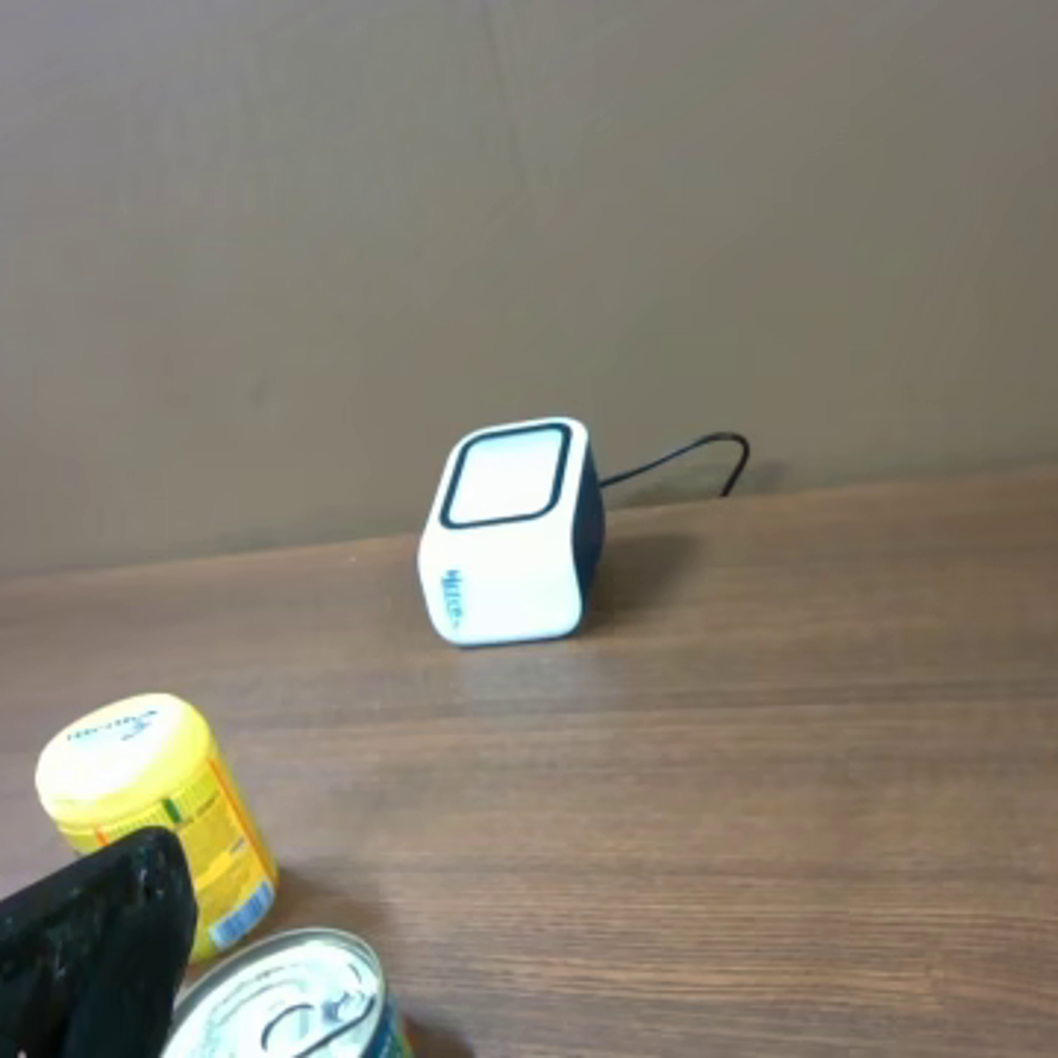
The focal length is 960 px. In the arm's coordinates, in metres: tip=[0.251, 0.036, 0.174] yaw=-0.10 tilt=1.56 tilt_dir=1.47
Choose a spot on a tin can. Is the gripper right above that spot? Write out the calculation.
Tin can: pixel (292, 1000)
Spot straight below the gripper: below the picture
Offset right in the picture ≈ -0.148 m
Offset up in the picture ≈ 0.132 m
Picture right, in the arm's axes = (cos(yaw), sin(yaw)) = (cos(-0.10), sin(-0.10)) = (0.995, -0.100)
Picture up, in the arm's axes = (-sin(yaw), cos(yaw)) = (0.100, 0.995)
Move = offset right × picture right + offset up × picture up = -0.148 × (0.995, -0.100) + 0.132 × (0.100, 0.995) = (-0.134, 0.146) m
Goal = tip + move = (0.251, 0.036) + (-0.134, 0.146) = (0.117, 0.182) m
Distance to move = √((-0.134)² + 0.146²) = 0.198 m
Lined up (within 0.02 m)? 0.198 ≥ 0.02, so no
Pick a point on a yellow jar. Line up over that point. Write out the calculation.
Yellow jar: pixel (127, 774)
Spot straight below the gripper: below the picture
Offset right in the picture ≈ -0.209 m
Offset up in the picture ≈ 0.189 m
Picture right, in the arm's axes = (cos(yaw), sin(yaw)) = (cos(-0.10), sin(-0.10)) = (0.995, -0.100)
Picture up, in the arm's axes = (-sin(yaw), cos(yaw)) = (0.100, 0.995)
Move = offset right × picture right + offset up × picture up = -0.209 × (0.995, -0.100) + 0.189 × (0.100, 0.995) = (-0.189, 0.209) m
Goal = tip + move = (0.251, 0.036) + (-0.189, 0.209) = (0.062, 0.245) m
Distance to move = √((-0.189)² + 0.209²) = 0.282 m
Lined up before the move (within 0.02 m)? 0.282 ≥ 0.02, so no
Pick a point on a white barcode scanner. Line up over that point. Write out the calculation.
White barcode scanner: pixel (515, 524)
Spot straight below the gripper: below the picture
Offset right in the picture ≈ -0.104 m
Offset up in the picture ≈ 0.400 m
Picture right, in the arm's axes = (cos(yaw), sin(yaw)) = (cos(-0.10), sin(-0.10)) = (0.995, -0.100)
Picture up, in the arm's axes = (-sin(yaw), cos(yaw)) = (0.100, 0.995)
Move = offset right × picture right + offset up × picture up = -0.104 × (0.995, -0.100) + 0.400 × (0.100, 0.995) = (-0.063, 0.408) m
Goal = tip + move = (0.251, 0.036) + (-0.063, 0.408) = (0.188, 0.444) m
Distance to move = √((-0.063)² + 0.408²) = 0.413 m
Lined up before the move (within 0.02 m)? 0.413 ≥ 0.02, so no
